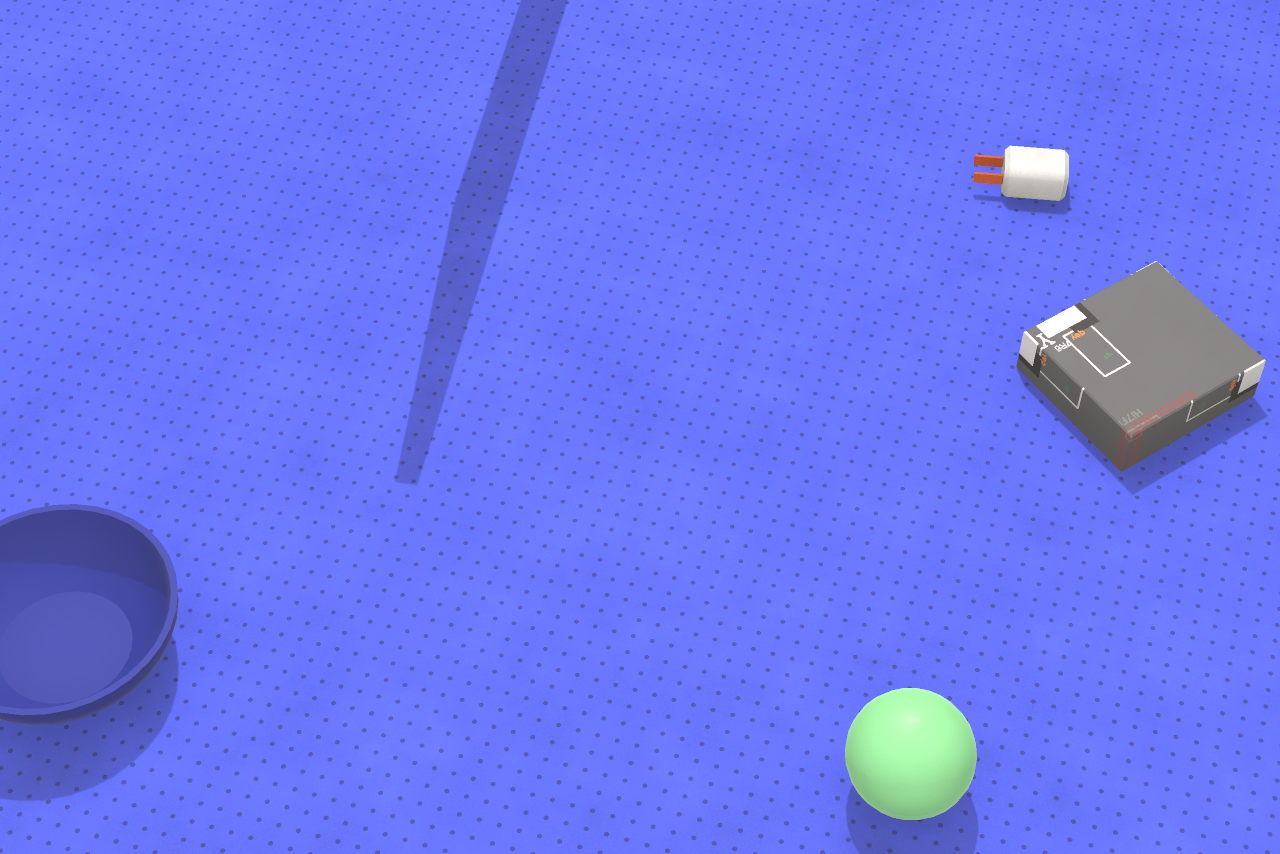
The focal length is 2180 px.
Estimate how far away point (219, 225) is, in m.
1.119
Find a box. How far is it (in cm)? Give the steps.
Location: (1139, 365)
Opposite edges: (1059, 409), (1218, 318)
Size in the image = √((1218 − 1059)² + (409 − 318)²) = 183 px
Physical size ≈ 8.9 cm
Distance from the camera = focal length × physical size ÷ size in the image = 2180 × 8.9 ÷ 183 = 106.0 cm
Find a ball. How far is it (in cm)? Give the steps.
Location: (910, 754)
Opposite edges: (845, 754), (976, 754)
Size in the image = 976 − 845 = 131 px
Physical size ≈ 5.3 cm
Distance from the camera = focal length × physical size ÷ size in the image = 2180 × 5.3 ÷ 131 = 88.2 cm
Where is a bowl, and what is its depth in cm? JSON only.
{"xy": [79, 611], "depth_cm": 96.6}
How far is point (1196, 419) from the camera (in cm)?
102.7
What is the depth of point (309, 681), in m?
0.948
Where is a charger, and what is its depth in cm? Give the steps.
Location: (1027, 172)
Opposite edges: (1018, 197), (1022, 147)
Size in the image = √((1022 − 1018)² + (197 − 147)²) = 50 px
Physical size ≈ 2.6 cm
Distance from the camera = focal length × physical size ÷ size in the image = 2180 × 2.6 ÷ 50 = 113.4 cm
